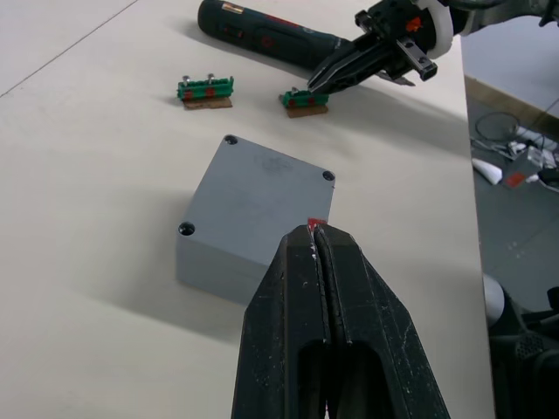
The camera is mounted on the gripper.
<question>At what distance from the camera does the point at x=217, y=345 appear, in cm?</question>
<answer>Around 18.3 cm.</answer>
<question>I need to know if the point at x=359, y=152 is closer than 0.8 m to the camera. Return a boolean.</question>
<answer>True</answer>
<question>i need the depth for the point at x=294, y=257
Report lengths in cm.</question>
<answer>Around 7.2 cm.</answer>
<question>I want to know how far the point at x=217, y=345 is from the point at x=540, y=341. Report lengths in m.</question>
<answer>Around 0.291 m.</answer>
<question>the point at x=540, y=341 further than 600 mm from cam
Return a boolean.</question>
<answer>False</answer>
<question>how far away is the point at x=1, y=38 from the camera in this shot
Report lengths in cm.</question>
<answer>Around 27.7 cm.</answer>
